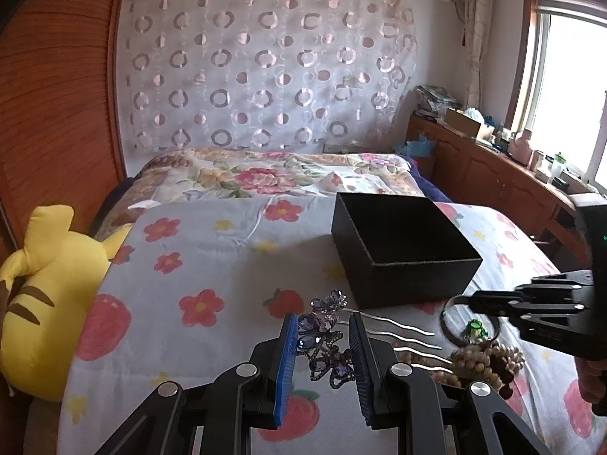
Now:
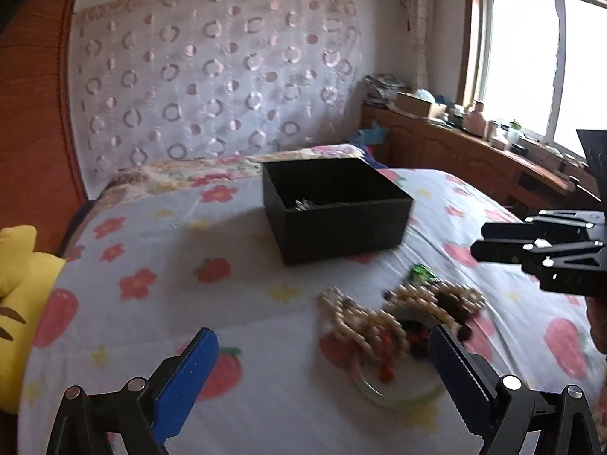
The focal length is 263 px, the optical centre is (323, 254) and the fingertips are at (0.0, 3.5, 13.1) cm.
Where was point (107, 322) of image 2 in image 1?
[168, 345]
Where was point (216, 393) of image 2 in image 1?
[294, 434]
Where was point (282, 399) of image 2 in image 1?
[355, 443]
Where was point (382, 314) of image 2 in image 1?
[447, 373]
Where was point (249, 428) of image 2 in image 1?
out of view
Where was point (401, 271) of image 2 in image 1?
[459, 324]
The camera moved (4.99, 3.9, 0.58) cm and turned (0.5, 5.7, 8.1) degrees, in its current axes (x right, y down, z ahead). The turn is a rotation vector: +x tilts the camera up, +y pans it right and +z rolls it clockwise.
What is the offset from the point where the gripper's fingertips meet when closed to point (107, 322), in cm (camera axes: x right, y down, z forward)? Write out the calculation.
In image 1: (168, 345)
Lens distortion: large, but it mostly cancels out here
Without the rotation = (168, 345) rotated by (-0.5, -5.7, -8.1) degrees = (146, 378)
Parallax in y = 378 - 322 = 56 px
Pixels from centre = 378 - 254 = 124 px
Depth = (focal length × move down - pixels from centre × move ahead) / parallax = (263 × 3.9 - 124 × 0.58) / 56 = (1025.7 - 71.92) / 56 = 953.78 / 56 = 17.0 cm
Right of the camera ≈ -19.4 cm
Down from the camera ≈ 6.1 cm
Offset = (right, down, depth) - fingertips = (-19.4, 6.1, 17.0) - (0.0, 3.5, 13.1) = (-19.4, 2.6, 3.9) cm
Would closing now pinch that exact spot? no
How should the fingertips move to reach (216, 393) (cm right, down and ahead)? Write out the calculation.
In image 1: (294, 434)
Lens distortion: too large to triangulate
Estimated depth ≈ 13.7 cm
Right of the camera ≈ -6.7 cm
Down from the camera ≈ 8.6 cm
Offset = (right, down, depth) - fingertips = (-6.7, 8.6, 13.7) - (0.0, 3.5, 13.1) = (-6.7, 5.1, 0.6) cm
Would closing now pinch that exact spot? no
